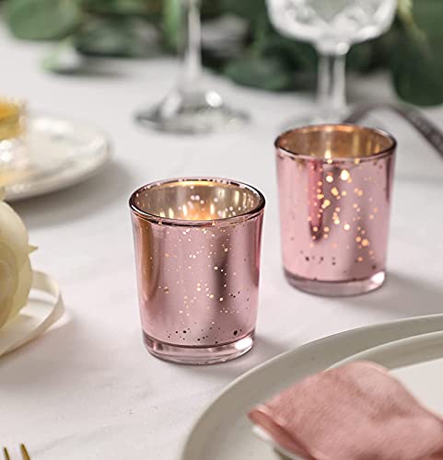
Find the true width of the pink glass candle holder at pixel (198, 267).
About 5.0cm
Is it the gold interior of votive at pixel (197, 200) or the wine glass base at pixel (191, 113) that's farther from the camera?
The wine glass base
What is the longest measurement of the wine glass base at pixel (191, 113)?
About 6.9cm
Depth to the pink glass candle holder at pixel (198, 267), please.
About 62.8cm
